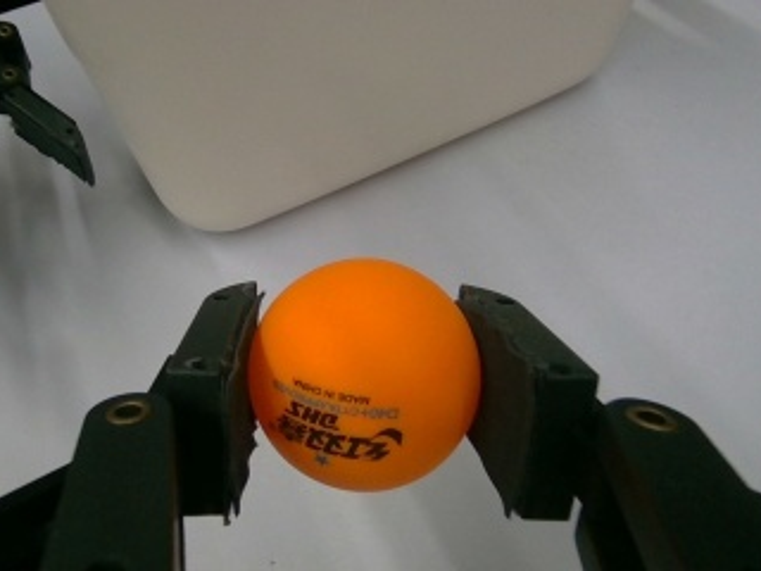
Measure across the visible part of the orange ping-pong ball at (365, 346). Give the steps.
Actual size ≈ 3.3 cm
Opposite edges: (365, 260), (365, 491)
Size in pixels = 491 - 260 = 231 px
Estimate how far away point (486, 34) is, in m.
0.20
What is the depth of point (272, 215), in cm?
24.1
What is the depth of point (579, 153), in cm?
25.1
